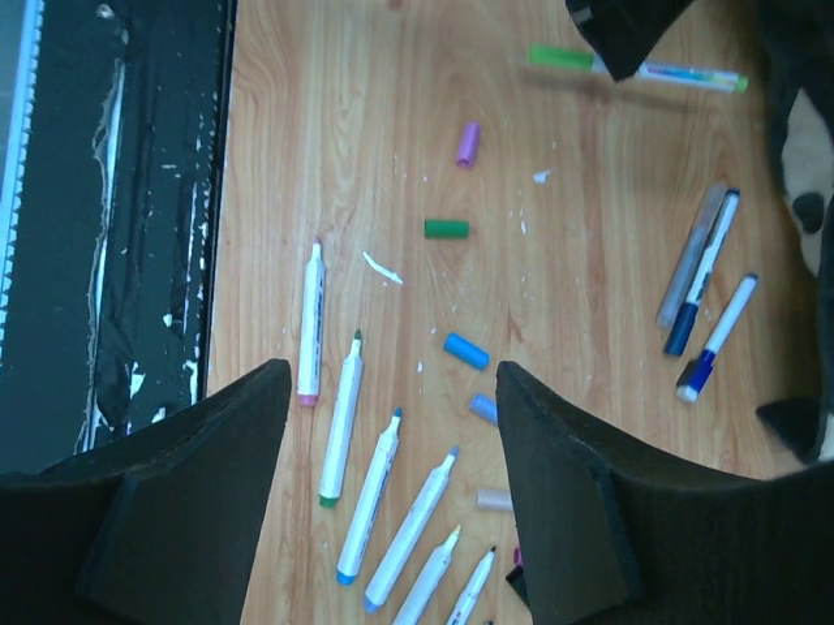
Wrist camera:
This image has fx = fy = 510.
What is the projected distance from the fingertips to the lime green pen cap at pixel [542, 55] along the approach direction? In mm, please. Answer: 301mm
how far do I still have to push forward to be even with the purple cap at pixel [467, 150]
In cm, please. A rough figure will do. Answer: 24cm
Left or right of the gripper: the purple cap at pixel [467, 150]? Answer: right
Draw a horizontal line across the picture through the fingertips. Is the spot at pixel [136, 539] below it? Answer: yes
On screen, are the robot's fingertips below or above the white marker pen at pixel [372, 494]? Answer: above
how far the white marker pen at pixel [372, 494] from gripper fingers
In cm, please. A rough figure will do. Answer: 19cm
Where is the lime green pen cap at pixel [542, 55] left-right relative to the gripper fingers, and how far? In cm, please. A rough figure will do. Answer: 10cm right
